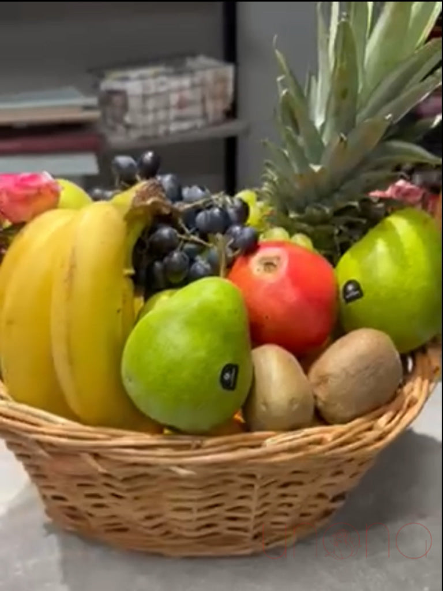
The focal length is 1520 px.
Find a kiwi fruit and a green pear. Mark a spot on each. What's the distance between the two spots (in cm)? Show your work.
Kiwi fruit: pixel (355, 376), depth ≈ 112.0 cm
Green pear: pixel (191, 358), depth ≈ 105.7 cm
Offset in the image plane ≈ 12.0 cm
Depth offset = 112.0 − 105.7 = 6.3 cm
Straight-line distance = √(offset in the image plane² + depth offset²) = √(12.0² + 6.3²) = 13.6 cm
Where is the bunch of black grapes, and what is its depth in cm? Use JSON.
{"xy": [184, 229], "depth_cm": 117.2}
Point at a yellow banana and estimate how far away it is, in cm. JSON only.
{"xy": [95, 318], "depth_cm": 108.2}
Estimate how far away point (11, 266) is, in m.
1.113
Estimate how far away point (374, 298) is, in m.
1.191
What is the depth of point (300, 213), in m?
1.303
